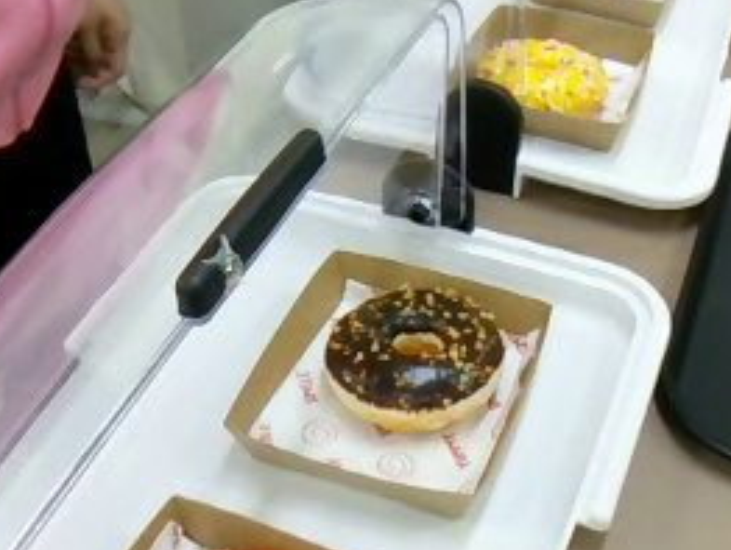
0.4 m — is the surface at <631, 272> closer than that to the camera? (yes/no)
no
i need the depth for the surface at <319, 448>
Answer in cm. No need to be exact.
approx. 51 cm
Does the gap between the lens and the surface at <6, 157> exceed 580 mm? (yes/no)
yes
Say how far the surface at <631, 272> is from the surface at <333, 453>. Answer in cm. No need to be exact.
approx. 24 cm
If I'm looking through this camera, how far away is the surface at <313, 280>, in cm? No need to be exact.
approx. 57 cm
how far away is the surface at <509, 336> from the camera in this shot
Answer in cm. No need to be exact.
approx. 57 cm
